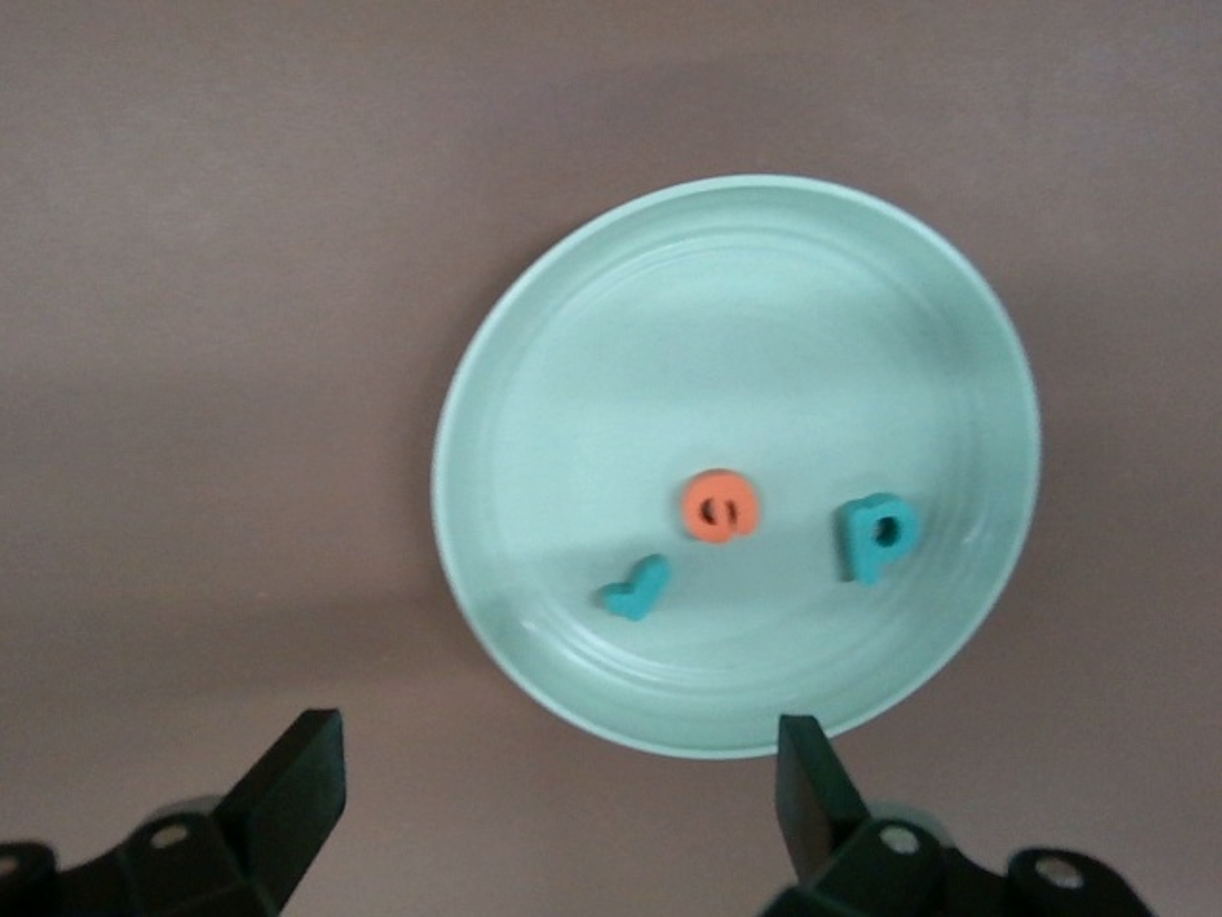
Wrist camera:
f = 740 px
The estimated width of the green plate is 197 mm.
